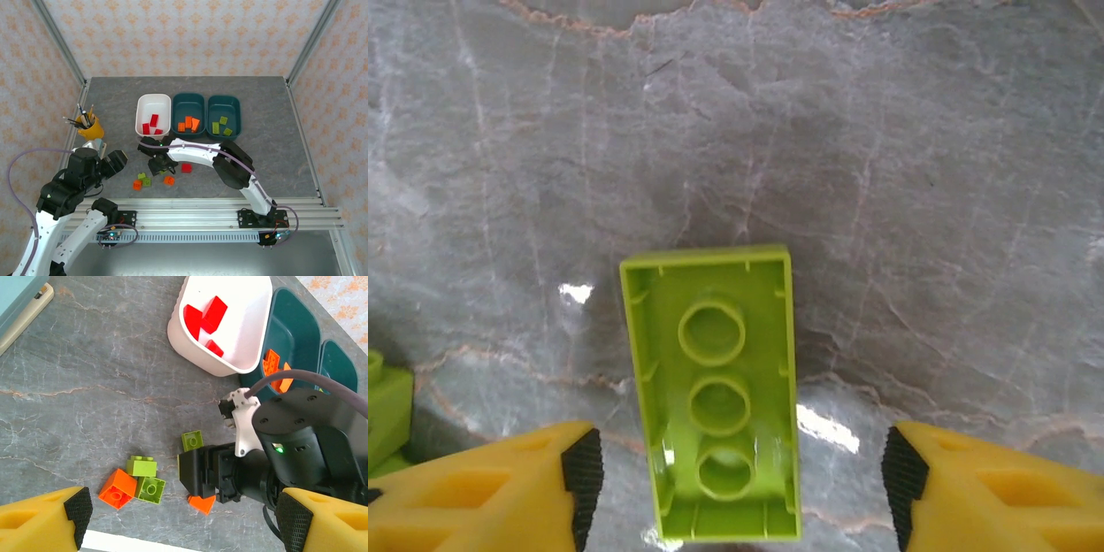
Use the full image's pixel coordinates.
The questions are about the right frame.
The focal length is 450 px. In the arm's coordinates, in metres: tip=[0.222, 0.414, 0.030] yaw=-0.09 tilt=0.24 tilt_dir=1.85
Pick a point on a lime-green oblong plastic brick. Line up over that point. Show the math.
Lime-green oblong plastic brick: at (719, 403)
Where the gripper would land: (742, 438)
Error right in the image ~ -0.006 m
Error up in the image ~ 0.008 m
Image right, in the arm's axes = (cos(yaw), sin(yaw)) = (cos(-0.09), sin(-0.09)) = (0.996, -0.090)
Image up, in the arm's axes = (-sin(yaw), cos(yaw)) = (0.090, 0.996)
Move = error right * image right + error up * image up = -0.006 * (0.996, -0.090) + 0.008 * (0.090, 0.996) = (-0.005, 0.009) m
Goal = tip + move = (0.222, 0.414) + (-0.005, 0.009) = (0.217, 0.423) m
Length of the move = sqrt((-0.005)**2 + 0.009**2) = 0.010 m
Lined up before moving (within 0.02 m)? 0.010 < 0.02, so yes
